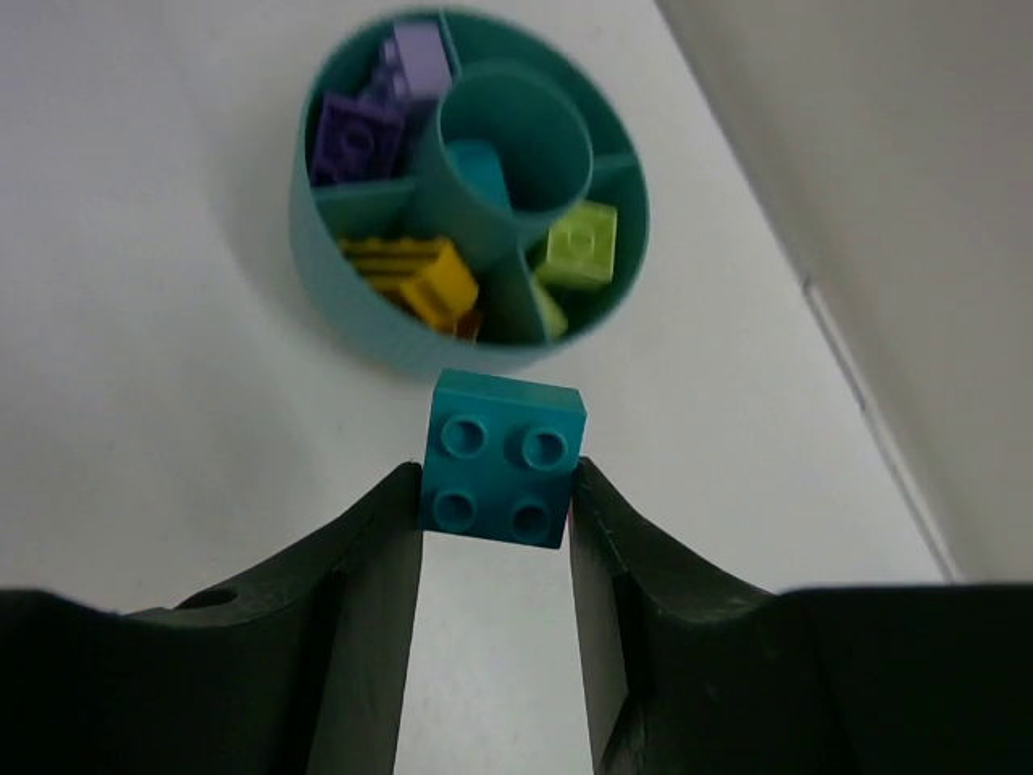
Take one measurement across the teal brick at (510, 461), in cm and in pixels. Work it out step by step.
True size: about 3.0 cm
Endpoints: (427, 448), (574, 471)
Apparent size = sqrt((574 - 427)^2 + (471 - 448)^2) = 149 px
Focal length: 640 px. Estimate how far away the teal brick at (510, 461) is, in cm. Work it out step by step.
Depth = focal length * true size / apparent size = 640 * 3.0 / 149 = 12.9 cm
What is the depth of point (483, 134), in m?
0.27
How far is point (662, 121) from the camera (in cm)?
42.4
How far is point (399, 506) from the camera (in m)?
0.12
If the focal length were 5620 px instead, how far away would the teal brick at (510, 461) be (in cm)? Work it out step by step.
Depth = focal length * true size / apparent size = 5620 * 3.0 / 149 = 113.2 cm
